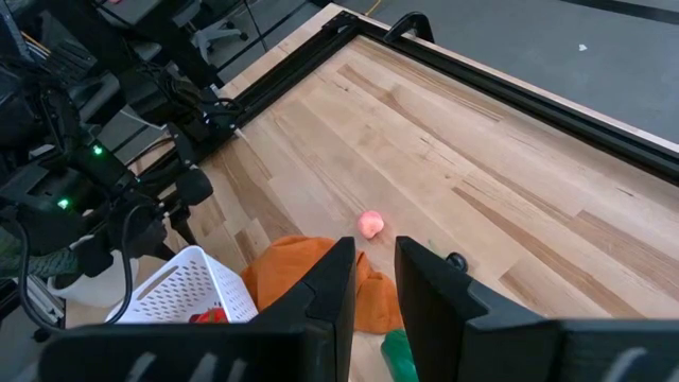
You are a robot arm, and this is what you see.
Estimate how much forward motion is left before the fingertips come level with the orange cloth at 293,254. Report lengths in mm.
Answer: Roughly 264 mm.
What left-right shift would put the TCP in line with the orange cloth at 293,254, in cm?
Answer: Probably 7.4 cm to the left.
